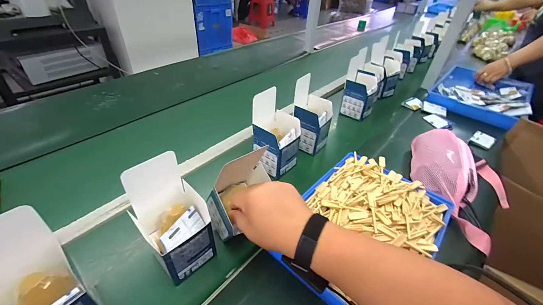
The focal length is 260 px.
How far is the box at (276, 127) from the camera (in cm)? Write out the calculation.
Edges: (275, 86), (275, 178)
Actual span ≈ 21.2 cm
Span in the image = 178 − 86 = 92 px
Depth = focal length × actual span ÷ span in the image = 260 × 21.2 ÷ 92 = 59.9 cm
